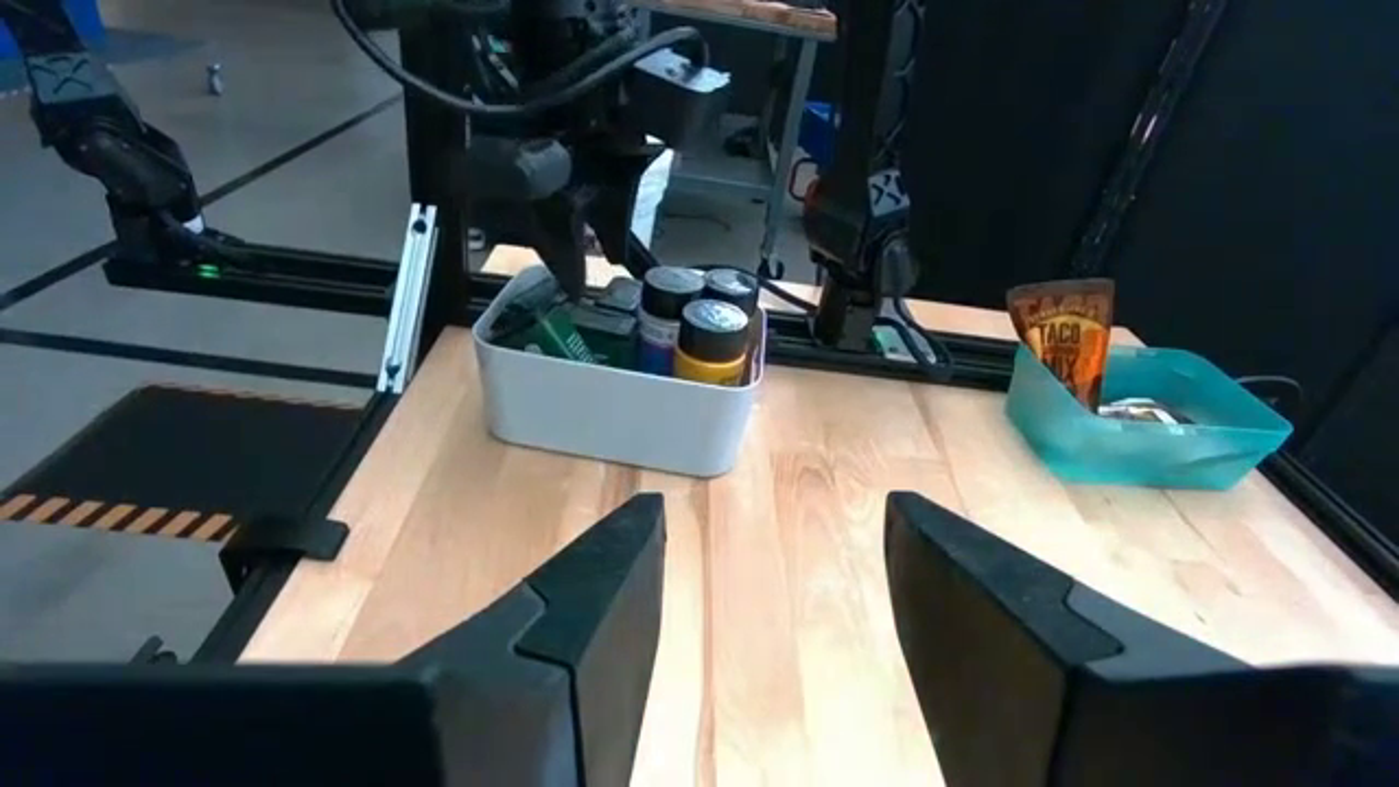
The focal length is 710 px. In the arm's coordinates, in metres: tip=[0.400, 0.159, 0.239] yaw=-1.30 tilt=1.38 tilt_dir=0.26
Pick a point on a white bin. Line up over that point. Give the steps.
White bin: at (624, 409)
Where the gripper would land: below the image
Error right in the image ≈ -0.050 m
Error up in the image ≈ 0.310 m
Image right, in the arm's axes = (cos(yaw), sin(yaw)) = (cos(-1.30), sin(-1.30)) = (0.267, -0.964)
Image up, in the arm's axes = (-sin(yaw), cos(yaw)) = (0.964, 0.267)
Move = error right × image right + error up × image up = -0.050 × (0.267, -0.964) + 0.310 × (0.964, 0.267) = (0.285, 0.131) m
New position = tip + move = (0.400, 0.159) + (0.285, 0.131) = (0.685, 0.290) m
Distance to move = √(0.285² + 0.131²) = 0.314 m
Lined up to begin with (within 0.02 m)? 0.314 ≥ 0.02, so no
